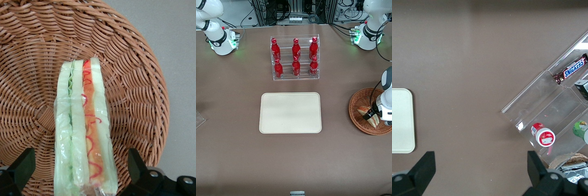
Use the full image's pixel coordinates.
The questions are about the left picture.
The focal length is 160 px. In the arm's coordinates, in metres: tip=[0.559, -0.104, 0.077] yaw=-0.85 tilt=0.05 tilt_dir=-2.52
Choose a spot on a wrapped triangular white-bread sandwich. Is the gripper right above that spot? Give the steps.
Wrapped triangular white-bread sandwich: at (83, 131)
Going straight down, the gripper lands at: (82, 150)
Offset right in the image ~ 0.003 m
Offset up in the image ~ 0.031 m
Image right, in the arm's axes = (cos(yaw), sin(yaw)) = (cos(-0.85), sin(-0.85)) = (0.660, -0.751)
Image up, in the arm's axes = (-sin(yaw), cos(yaw)) = (0.751, 0.660)
Move = offset right * image right + offset up * image up = 0.003 * (0.660, -0.751) + 0.031 * (0.751, 0.660) = (0.025, 0.018) m
Goal = tip + move = (0.559, -0.104) + (0.025, 0.018) = (0.584, -0.086) m
Length of the move = sqrt(0.025**2 + 0.018**2) = 0.031 m
Lined up (within 0.02 m)? 0.031 >= 0.02, so no
